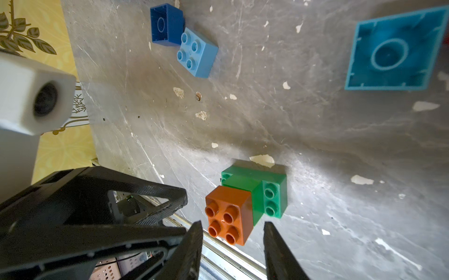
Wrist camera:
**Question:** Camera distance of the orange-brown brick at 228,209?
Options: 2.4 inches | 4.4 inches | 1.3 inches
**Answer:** 4.4 inches

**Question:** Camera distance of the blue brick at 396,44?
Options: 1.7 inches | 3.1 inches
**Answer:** 3.1 inches

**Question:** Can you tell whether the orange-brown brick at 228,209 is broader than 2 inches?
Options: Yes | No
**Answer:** No

